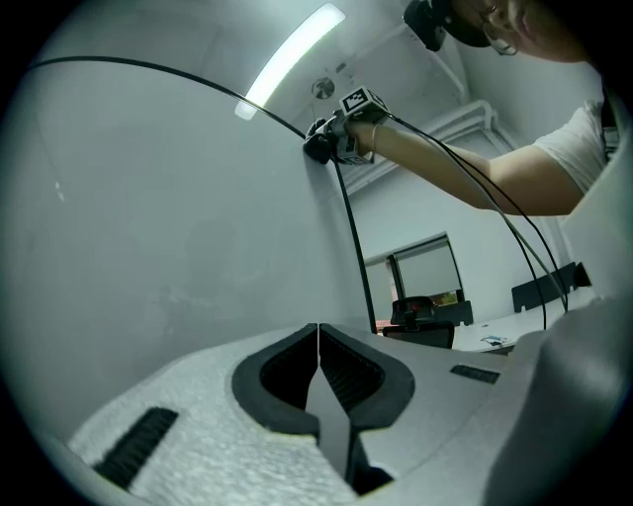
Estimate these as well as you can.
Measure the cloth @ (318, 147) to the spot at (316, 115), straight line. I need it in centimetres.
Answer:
226.0
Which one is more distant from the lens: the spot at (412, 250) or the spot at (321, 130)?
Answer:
spot at (412, 250)
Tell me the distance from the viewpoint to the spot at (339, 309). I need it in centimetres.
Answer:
23.5
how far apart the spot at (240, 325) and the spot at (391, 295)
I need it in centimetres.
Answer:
215.4
